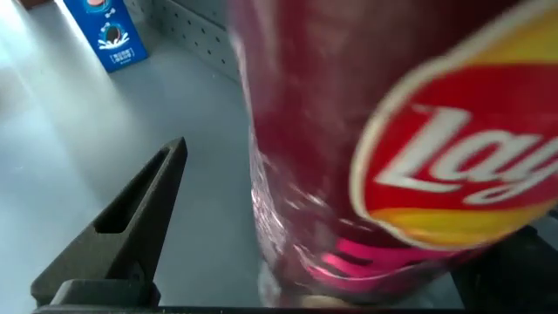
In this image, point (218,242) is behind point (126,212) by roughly 128 millimeters.
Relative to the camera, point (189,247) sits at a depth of 212 millimeters.
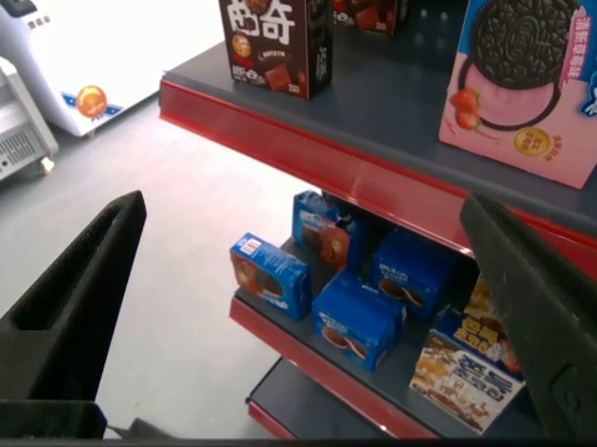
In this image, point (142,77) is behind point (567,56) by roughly 1847 millimeters.
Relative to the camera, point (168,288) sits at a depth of 1321 millimeters.
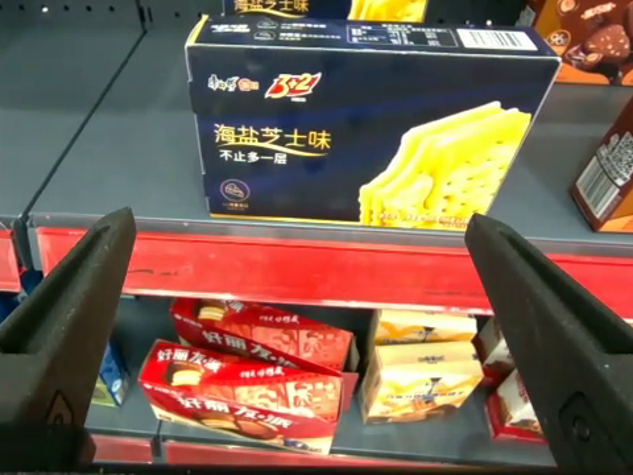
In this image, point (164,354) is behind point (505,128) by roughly 287 millimeters.
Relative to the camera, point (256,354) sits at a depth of 522 millimeters.
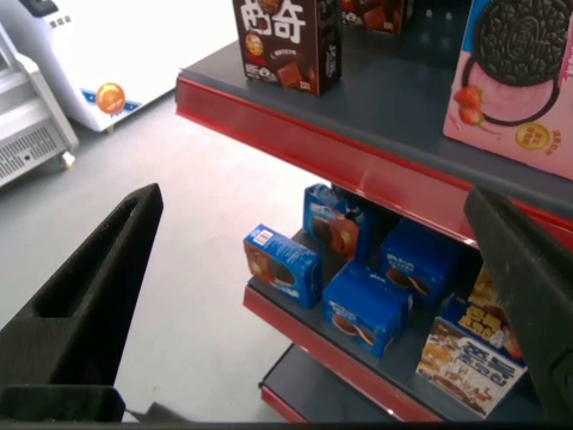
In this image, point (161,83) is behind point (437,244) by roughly 1531 millimeters.
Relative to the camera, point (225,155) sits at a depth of 1741 millimeters.
